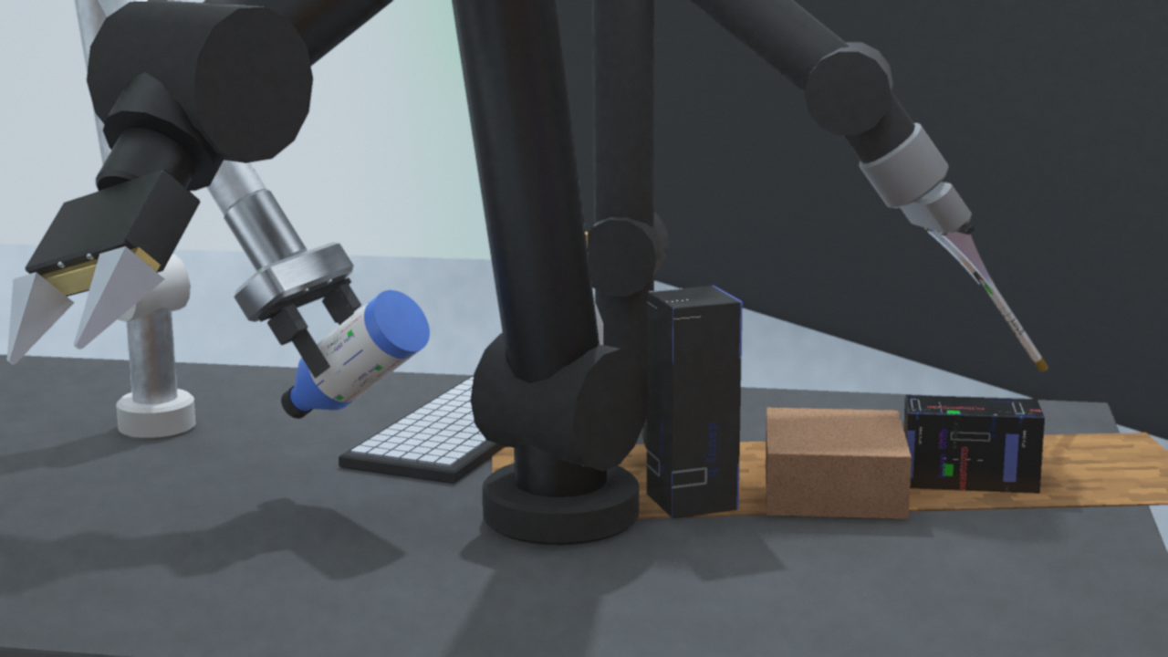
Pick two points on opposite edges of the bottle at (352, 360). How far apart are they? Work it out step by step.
Real size ≈ 6.2 cm
Endpoints: (331, 333), (373, 385)
Size in pixels = √((373 − 331)² + (385 − 333)²) = 67 px
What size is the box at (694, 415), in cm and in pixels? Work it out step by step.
Real size ≈ 20.9 cm
Endpoints: (694, 287), (694, 515)
Size in pixels = 515 − 287 = 228 px
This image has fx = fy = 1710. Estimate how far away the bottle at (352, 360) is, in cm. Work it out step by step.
Distance from the camera = focal length × real size ÷ size in pixels = 1710 × 6.2 ÷ 67 = 158.2 cm
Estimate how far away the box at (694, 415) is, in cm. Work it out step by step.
Distance from the camera = focal length × real size ÷ size in pixels = 1710 × 20.9 ÷ 228 = 156.8 cm
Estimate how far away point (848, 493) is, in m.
1.566
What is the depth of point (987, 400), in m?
1.662
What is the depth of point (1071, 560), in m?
1.477
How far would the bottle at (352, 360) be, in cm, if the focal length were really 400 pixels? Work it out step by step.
Distance from the camera = focal length × real size ÷ size in pixels = 400 × 6.2 ÷ 67 = 37.0 cm
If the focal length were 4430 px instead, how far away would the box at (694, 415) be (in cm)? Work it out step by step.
Distance from the camera = focal length × real size ÷ size in pixels = 4430 × 20.9 ÷ 228 = 406.1 cm
